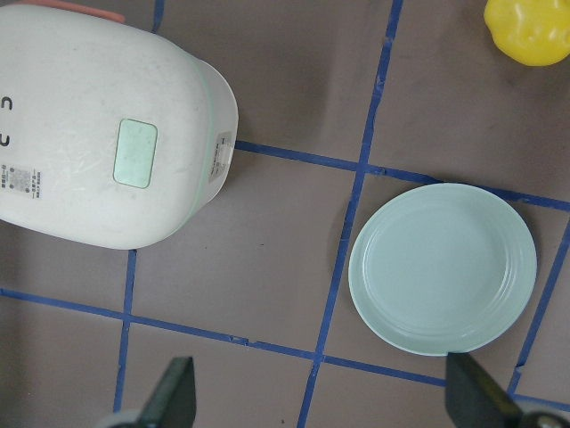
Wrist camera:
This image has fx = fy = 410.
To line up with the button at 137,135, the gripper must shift left.
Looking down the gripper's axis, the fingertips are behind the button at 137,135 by 13 centimetres.
